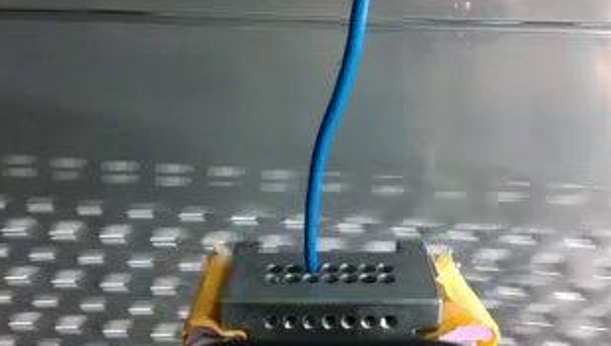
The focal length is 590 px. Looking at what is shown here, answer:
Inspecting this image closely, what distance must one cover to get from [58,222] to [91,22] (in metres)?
0.077

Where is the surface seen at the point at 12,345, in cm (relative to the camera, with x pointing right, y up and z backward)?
(-12.1, -7.1, -24.9)

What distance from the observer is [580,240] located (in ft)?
0.672

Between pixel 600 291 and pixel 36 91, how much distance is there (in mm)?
215

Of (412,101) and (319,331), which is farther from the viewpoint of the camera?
(412,101)

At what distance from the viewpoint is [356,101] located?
8.03 inches

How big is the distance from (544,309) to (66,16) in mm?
199

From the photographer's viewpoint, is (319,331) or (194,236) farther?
(194,236)

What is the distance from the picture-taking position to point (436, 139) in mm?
203

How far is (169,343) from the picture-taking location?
23.8 cm

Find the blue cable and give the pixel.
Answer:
[339, 107]

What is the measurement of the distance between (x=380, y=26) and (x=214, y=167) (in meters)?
0.077

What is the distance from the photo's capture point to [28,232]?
23.5cm

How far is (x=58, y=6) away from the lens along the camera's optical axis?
21.2 cm

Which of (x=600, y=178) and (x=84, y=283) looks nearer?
(x=600, y=178)

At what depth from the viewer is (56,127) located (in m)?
0.223

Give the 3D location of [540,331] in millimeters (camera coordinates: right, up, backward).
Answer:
(86, -58, -215)

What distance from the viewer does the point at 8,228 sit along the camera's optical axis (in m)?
0.235
